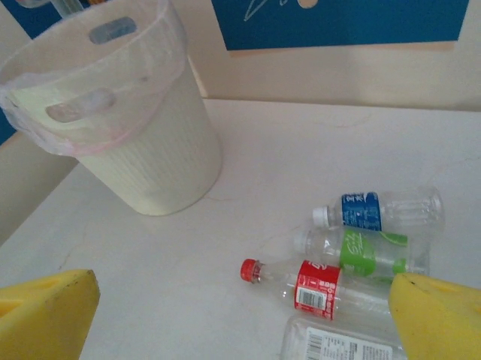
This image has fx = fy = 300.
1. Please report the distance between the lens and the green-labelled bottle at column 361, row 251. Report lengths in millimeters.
approximately 356 mm
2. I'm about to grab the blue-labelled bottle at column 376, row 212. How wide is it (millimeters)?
approximately 52 mm
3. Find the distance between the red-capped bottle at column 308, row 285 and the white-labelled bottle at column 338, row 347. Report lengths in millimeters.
approximately 69 mm
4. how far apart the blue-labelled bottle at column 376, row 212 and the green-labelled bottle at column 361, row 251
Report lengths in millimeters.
approximately 59 mm
